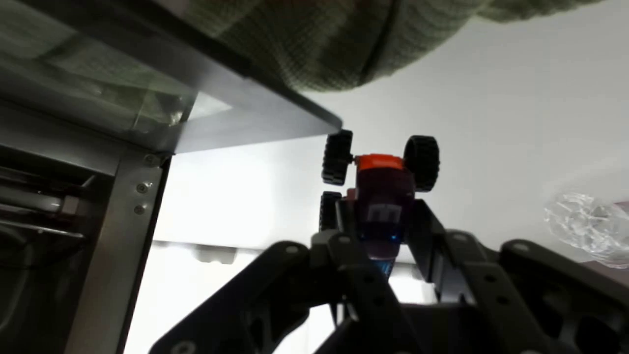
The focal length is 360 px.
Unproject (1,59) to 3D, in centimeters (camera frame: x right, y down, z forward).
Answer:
(-12.3, -4.7, 14.1)

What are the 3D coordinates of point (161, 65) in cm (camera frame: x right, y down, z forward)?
(-4.1, -3.0, 9.6)

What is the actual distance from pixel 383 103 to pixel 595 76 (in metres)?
0.111

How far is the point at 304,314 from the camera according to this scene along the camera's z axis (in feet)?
0.403

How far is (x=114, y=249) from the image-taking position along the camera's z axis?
22.3 centimetres

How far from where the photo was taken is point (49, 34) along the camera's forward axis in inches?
4.56

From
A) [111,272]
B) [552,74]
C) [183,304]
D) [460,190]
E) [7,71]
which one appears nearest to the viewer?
[7,71]

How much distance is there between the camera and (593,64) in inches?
7.22

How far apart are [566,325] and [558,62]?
0.454 ft

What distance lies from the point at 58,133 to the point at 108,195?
1.79 inches

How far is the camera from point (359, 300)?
8.8 centimetres

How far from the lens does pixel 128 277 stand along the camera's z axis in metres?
0.226

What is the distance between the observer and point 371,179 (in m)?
0.152

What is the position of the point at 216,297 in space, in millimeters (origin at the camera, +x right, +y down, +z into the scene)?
(-27, 32, 96)

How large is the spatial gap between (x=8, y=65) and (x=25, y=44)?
2.9 cm

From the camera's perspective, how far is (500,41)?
0.571 feet

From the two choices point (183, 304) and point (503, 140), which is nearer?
point (503, 140)

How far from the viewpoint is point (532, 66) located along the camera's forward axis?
0.616 feet

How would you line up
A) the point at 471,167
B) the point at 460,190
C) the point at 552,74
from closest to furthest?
the point at 552,74 → the point at 471,167 → the point at 460,190

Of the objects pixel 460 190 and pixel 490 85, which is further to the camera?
pixel 460 190

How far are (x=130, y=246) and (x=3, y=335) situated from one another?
0.225 m

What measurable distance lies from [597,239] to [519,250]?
0.932 feet

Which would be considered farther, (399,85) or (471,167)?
(471,167)
